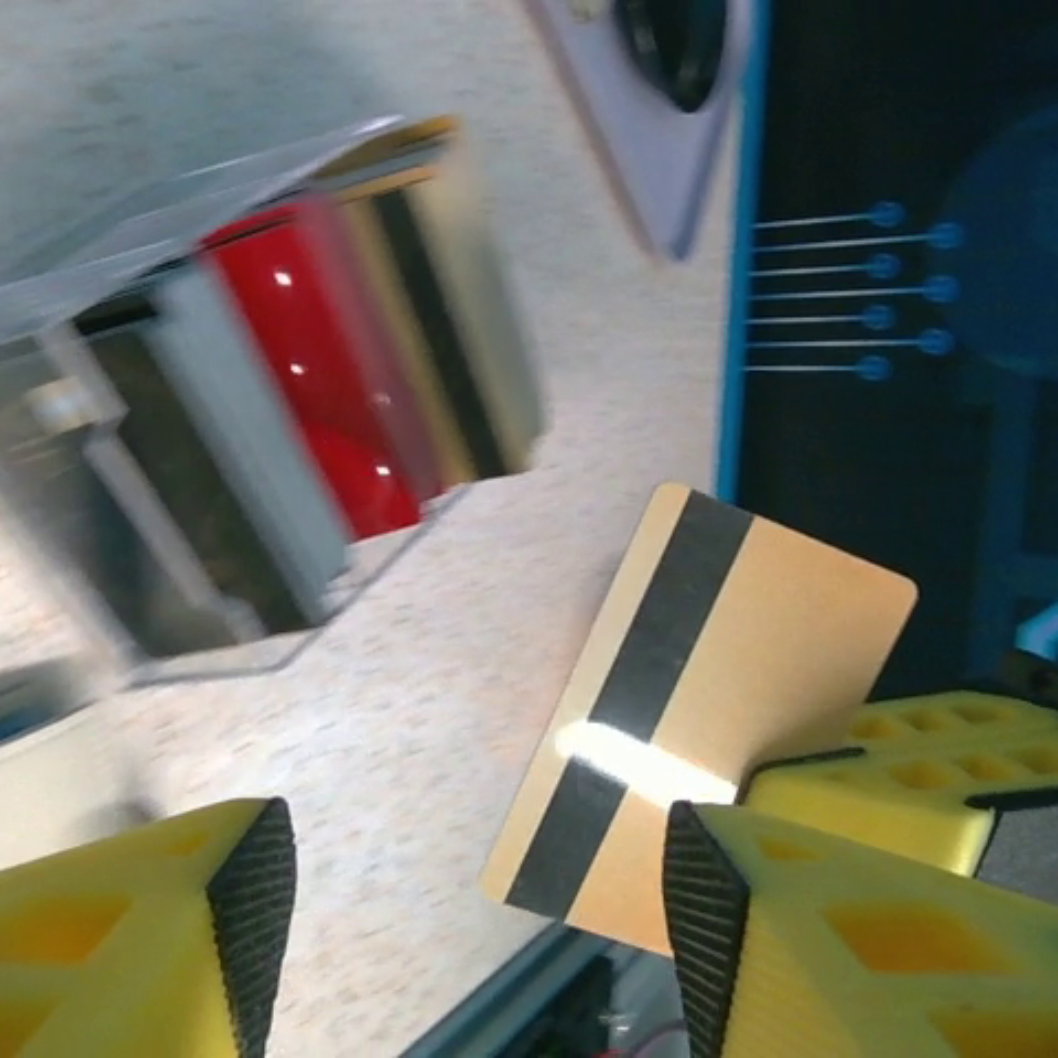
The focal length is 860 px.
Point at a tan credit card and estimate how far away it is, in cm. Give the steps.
Pixel: (739, 644)
Endpoints: (608, 935), (791, 531)
Size in the image = √((791 − 608)² + (935 − 531)²) = 444 px
Real size ≈ 8.4 cm
Depth = focal length × real size ÷ size in the image = 860 × 8.4 ÷ 444 = 16.3 cm
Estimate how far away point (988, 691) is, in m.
0.19
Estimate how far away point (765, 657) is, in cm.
15.5
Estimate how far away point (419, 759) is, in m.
0.35
